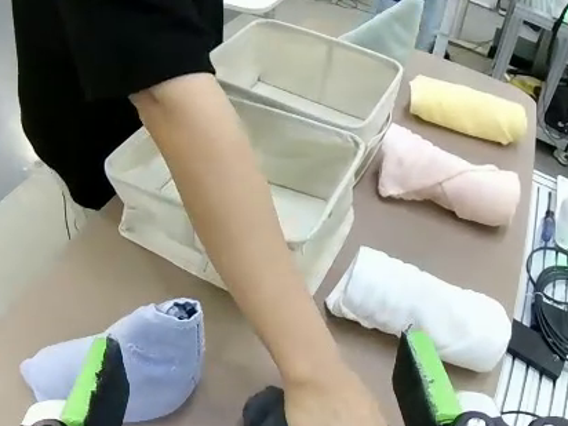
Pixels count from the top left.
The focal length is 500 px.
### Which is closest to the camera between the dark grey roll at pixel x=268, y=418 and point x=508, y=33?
Pretty sure it's the dark grey roll at pixel x=268, y=418.

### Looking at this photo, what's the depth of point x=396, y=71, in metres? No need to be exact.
Approximately 0.79 metres.

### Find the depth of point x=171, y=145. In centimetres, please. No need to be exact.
About 43 centimetres from the camera.

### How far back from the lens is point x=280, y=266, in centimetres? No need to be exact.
It's roughly 43 centimetres from the lens.

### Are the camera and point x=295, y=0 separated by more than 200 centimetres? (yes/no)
yes

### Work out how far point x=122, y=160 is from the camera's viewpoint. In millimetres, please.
About 625 millimetres.

